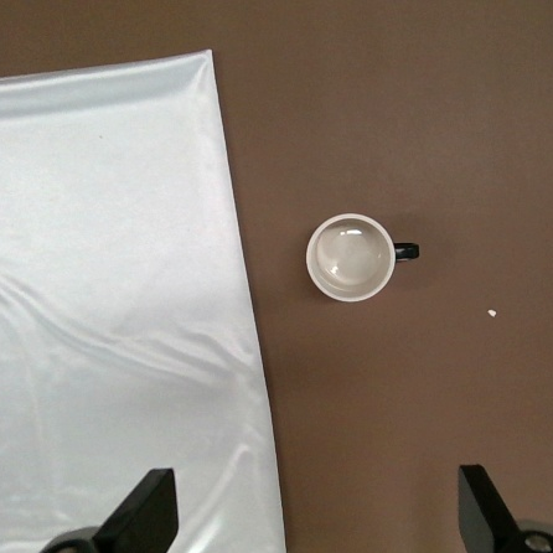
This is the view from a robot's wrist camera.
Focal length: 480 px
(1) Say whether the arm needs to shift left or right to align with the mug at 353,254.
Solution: right
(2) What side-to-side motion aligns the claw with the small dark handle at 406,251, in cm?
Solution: 8 to the right
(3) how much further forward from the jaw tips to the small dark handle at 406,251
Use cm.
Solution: 41
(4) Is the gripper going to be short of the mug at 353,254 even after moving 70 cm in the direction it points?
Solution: no
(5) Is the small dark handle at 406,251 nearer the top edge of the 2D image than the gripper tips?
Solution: yes
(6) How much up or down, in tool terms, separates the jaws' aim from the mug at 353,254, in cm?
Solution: 6 up
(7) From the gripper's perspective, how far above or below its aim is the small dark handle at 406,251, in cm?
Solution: 7 up
